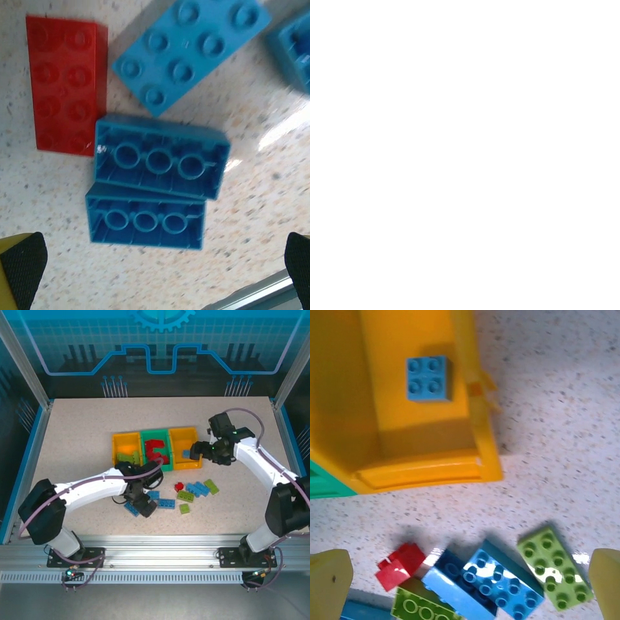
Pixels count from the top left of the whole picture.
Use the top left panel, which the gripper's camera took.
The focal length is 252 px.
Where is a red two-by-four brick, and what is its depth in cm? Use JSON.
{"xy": [65, 84], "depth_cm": 11.7}
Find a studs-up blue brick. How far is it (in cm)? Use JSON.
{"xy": [191, 45], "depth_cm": 10.6}
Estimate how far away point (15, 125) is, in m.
0.146
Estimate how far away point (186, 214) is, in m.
0.134
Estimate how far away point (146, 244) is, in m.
0.141
